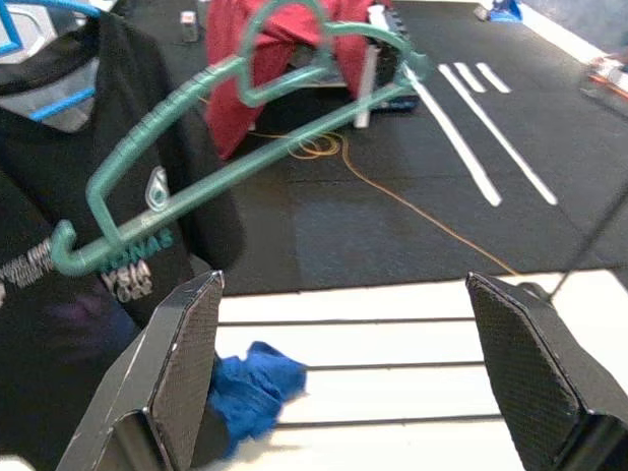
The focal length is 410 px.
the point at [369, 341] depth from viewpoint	956 mm
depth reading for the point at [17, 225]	309 mm
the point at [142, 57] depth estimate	357 mm
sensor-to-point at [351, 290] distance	1054 mm
